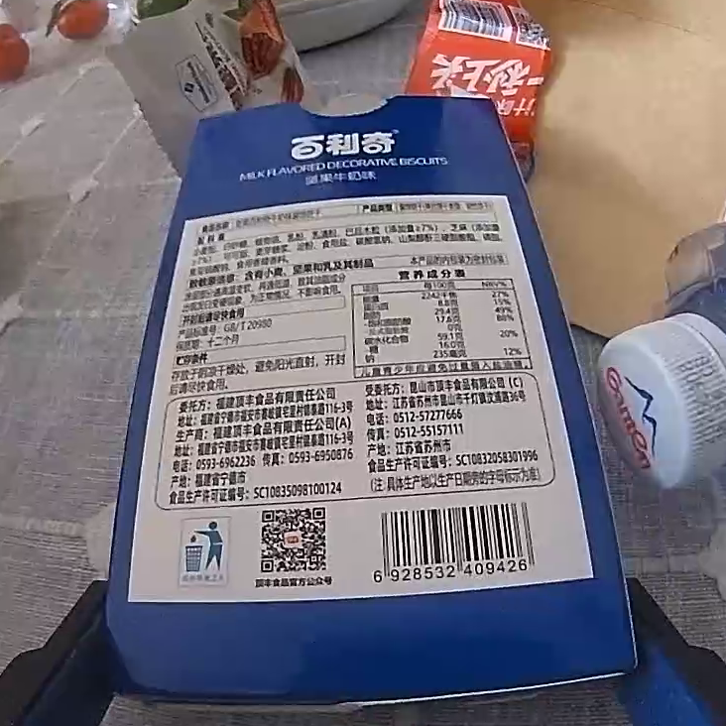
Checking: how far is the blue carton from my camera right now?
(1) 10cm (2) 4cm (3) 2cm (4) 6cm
1
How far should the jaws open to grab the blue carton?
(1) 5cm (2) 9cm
2
